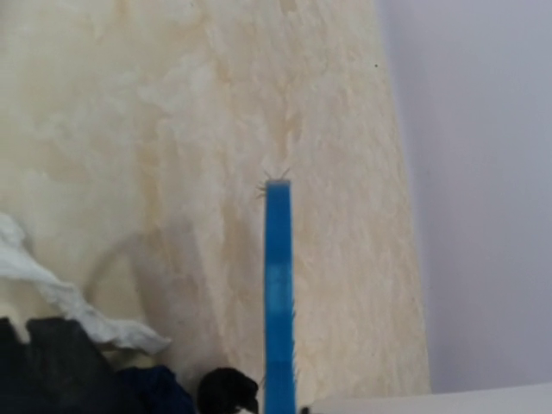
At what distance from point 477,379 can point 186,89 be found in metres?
0.416

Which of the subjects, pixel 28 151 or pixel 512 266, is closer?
pixel 28 151

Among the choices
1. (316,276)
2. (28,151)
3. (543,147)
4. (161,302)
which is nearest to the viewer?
(28,151)

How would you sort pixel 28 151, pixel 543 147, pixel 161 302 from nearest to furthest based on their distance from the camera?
pixel 28 151 → pixel 161 302 → pixel 543 147

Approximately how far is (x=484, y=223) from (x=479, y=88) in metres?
0.146

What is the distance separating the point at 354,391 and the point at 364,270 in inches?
3.77

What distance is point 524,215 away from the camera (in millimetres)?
410

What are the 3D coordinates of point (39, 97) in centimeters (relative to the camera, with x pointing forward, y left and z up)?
(16.2, 9.3, 4.4)

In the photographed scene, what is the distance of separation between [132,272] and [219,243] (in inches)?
2.21

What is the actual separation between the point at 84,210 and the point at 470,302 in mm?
407

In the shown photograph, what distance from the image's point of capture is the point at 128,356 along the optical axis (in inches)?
6.86

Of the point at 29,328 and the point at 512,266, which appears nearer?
the point at 29,328

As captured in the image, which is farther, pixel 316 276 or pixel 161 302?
pixel 316 276

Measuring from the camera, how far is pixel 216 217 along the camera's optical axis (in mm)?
230

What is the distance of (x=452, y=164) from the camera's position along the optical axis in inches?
18.08

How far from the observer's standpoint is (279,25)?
1.028ft

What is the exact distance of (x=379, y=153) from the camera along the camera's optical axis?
41.6 cm

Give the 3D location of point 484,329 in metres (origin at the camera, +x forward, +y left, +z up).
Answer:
(0.429, -0.225, -0.130)

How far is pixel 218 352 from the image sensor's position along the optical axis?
0.214 meters

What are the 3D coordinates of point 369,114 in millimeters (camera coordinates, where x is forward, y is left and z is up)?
(415, -95, 90)

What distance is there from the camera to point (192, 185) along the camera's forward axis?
221mm

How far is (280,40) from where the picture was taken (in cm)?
31.2

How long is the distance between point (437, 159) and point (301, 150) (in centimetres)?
23.2
